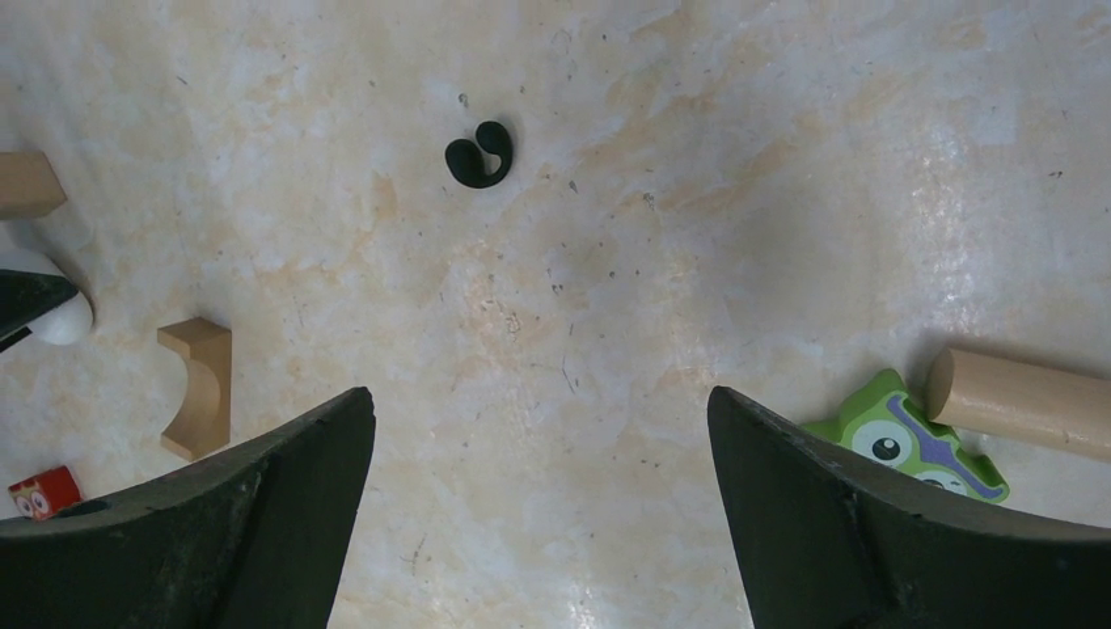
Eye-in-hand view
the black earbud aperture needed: 2 cm
